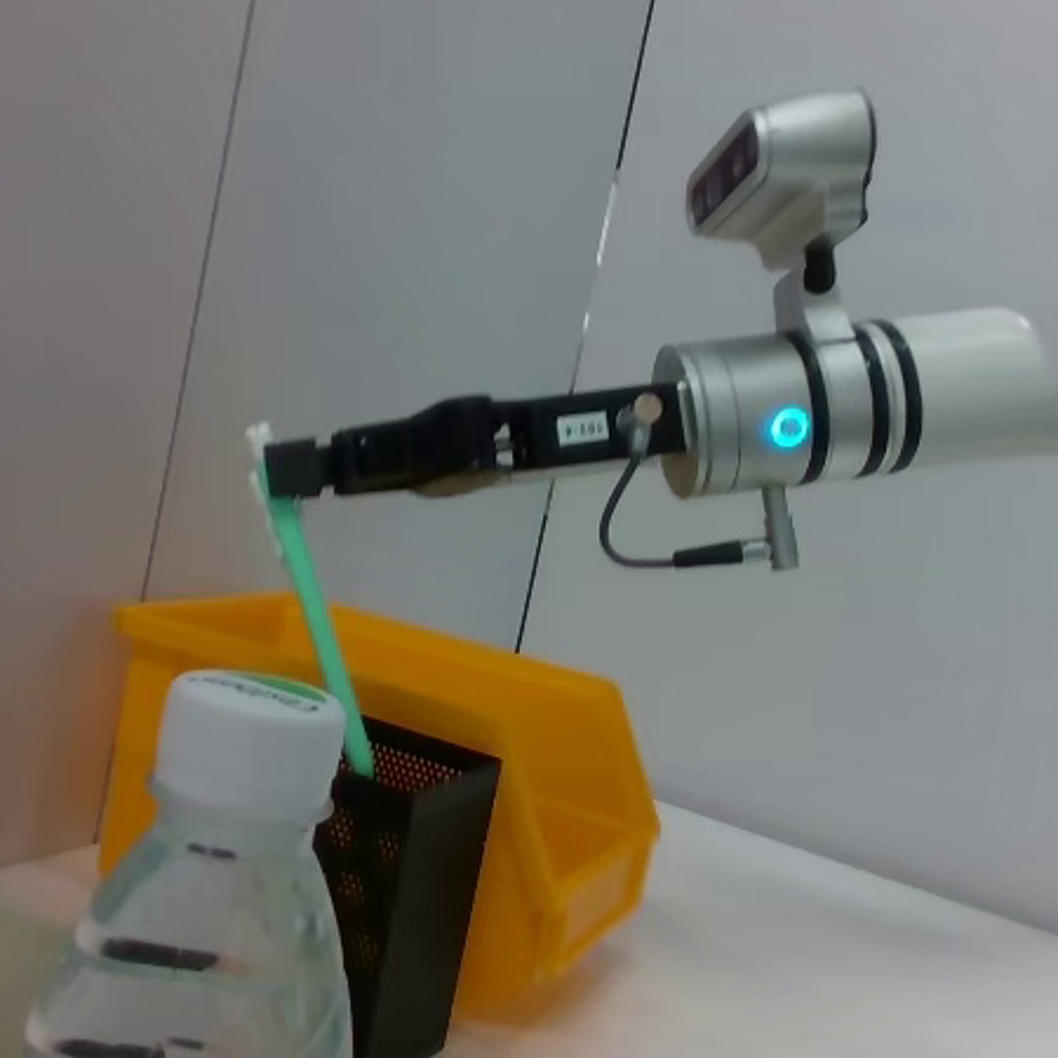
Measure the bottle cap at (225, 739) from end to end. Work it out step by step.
Physical size ≈ 3.0 cm
Edges: (163, 727), (336, 761)
Apparent size = √((336 - 163)² + (761 - 727)²) = 176 px
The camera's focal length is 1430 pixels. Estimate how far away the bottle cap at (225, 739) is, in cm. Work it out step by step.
Depth = focal length × physical size / apparent size = 1430 × 3.0 / 176 = 24.4 cm
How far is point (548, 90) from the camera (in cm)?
90.9
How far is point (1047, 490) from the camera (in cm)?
89.7
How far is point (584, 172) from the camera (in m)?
0.978
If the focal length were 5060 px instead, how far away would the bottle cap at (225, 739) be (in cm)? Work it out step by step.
Depth = focal length × physical size / apparent size = 5060 × 3.0 / 176 = 86.2 cm
